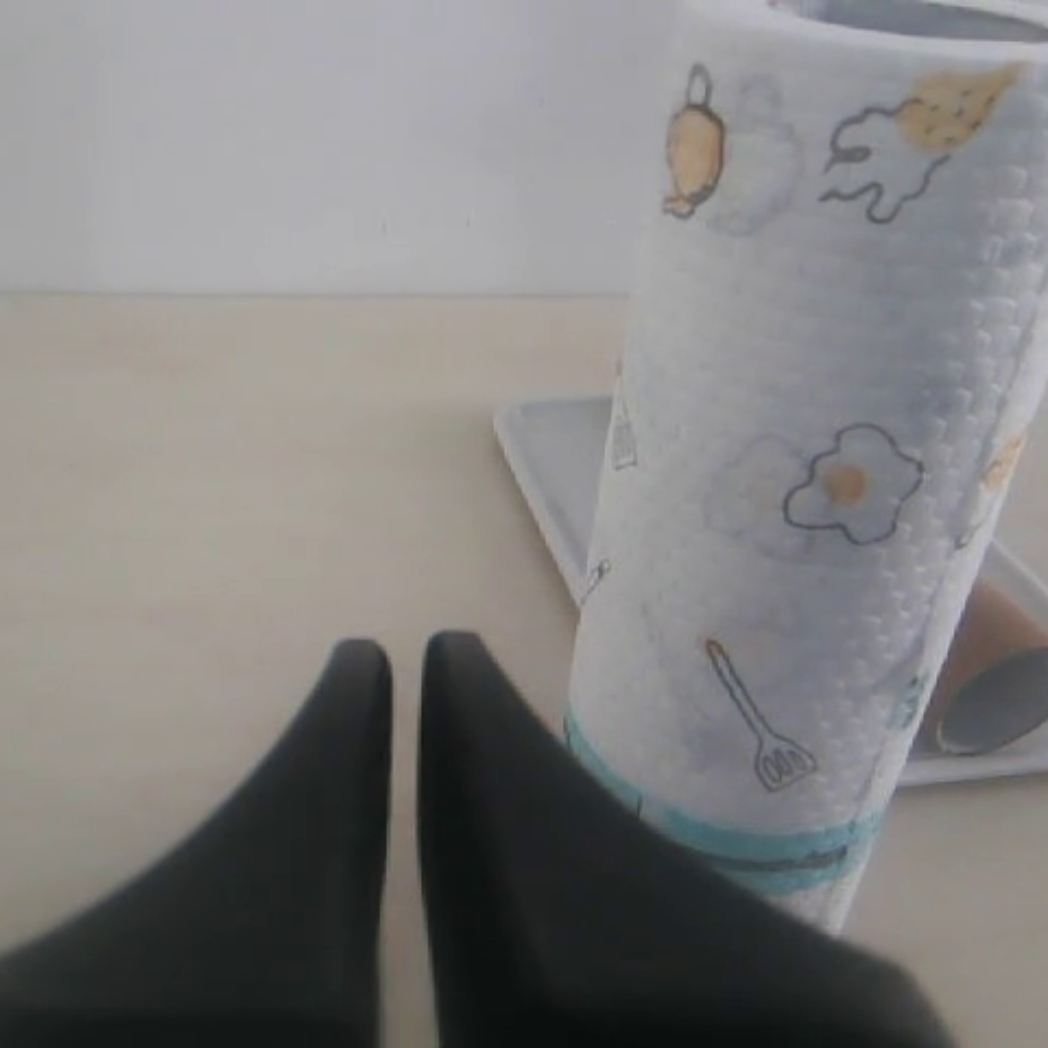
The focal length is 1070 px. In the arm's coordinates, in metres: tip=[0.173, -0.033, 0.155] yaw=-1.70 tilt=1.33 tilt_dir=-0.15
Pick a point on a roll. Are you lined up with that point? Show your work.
Roll: pixel (826, 459)
Spot straight below the gripper: below the picture
Offset right in the picture ≈ 0.073 m
Offset up in the picture ≈ 0.079 m
Picture right, in the arm's axes = (cos(yaw), sin(yaw)) = (cos(-1.70), sin(-1.70)) = (-0.129, -0.992)
Picture up, in the arm's axes = (-sin(yaw), cos(yaw)) = (0.992, -0.129)
Move = offset right × picture right + offset up × picture up = 0.073 × (-0.129, -0.992) + 0.079 × (0.992, -0.129) = (0.069, -0.083) m
Goal = tip + move = (0.173, -0.033) + (0.069, -0.083) = (0.242, -0.116) m
Length of the move = √(0.069² + (-0.083)²) = 0.108 m
Lined up (within 0.02 m)? 0.108 ≥ 0.02, so no
